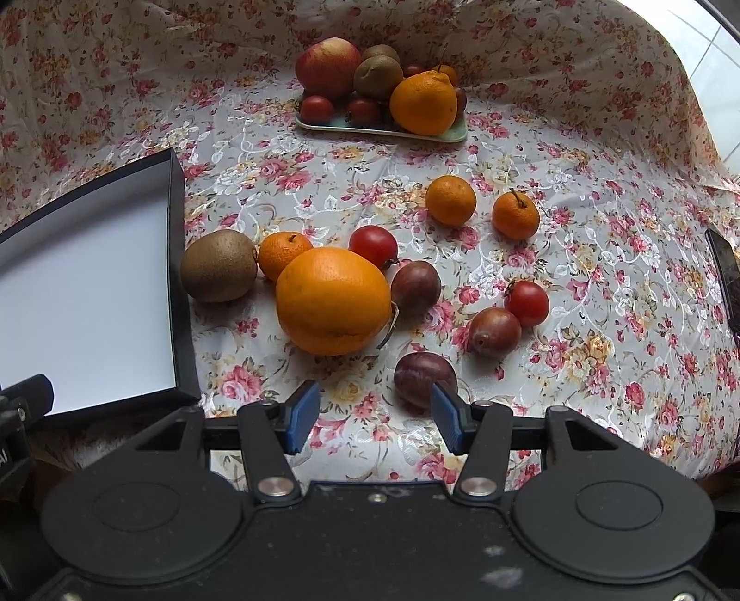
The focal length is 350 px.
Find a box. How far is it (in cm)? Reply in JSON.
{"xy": [173, 279], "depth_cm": 20.1}
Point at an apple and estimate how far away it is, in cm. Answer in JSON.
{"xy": [326, 66], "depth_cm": 29.0}
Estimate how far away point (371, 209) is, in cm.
28.1
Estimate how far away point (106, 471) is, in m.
0.048
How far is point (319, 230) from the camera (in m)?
0.269
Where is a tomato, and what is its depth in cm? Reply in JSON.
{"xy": [373, 246], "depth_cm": 23.9}
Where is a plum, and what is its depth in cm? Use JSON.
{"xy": [416, 288], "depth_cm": 22.2}
